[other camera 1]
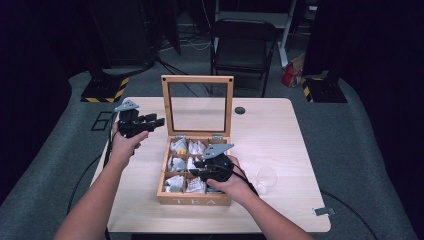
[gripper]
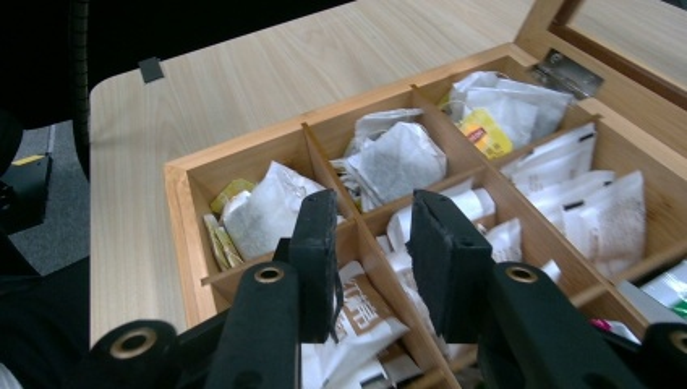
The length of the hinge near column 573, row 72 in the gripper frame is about 3.5 cm.
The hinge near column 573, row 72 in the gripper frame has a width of 1.8 cm.
